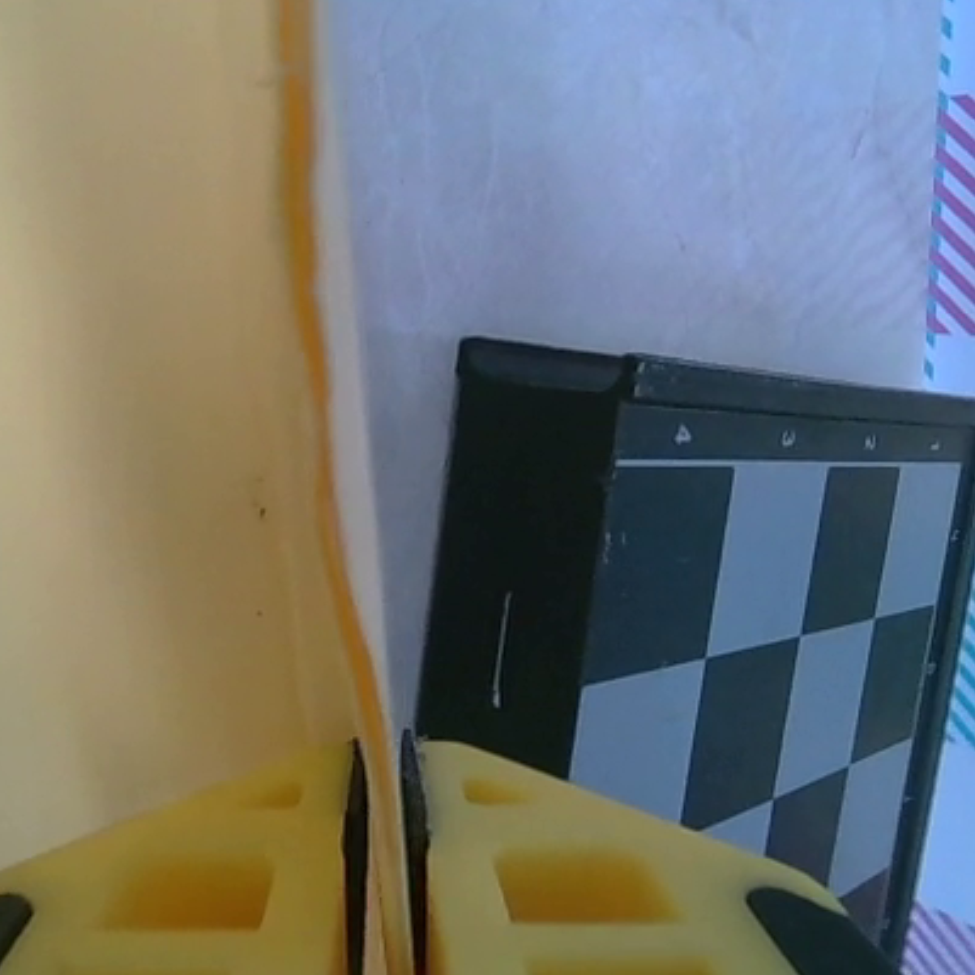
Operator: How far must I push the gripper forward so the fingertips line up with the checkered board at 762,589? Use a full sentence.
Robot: Ignoring sideways offset, the checkered board at 762,589 is ahead of the fingertips along the tool axis by 10.2 cm.
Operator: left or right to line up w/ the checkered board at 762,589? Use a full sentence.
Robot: The checkered board at 762,589 lies to the gripper's right.
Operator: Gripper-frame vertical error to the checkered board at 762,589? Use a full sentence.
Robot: In the tool frame, the vertical correction needed to align with the checkered board at 762,589 is 4.8 cm down.
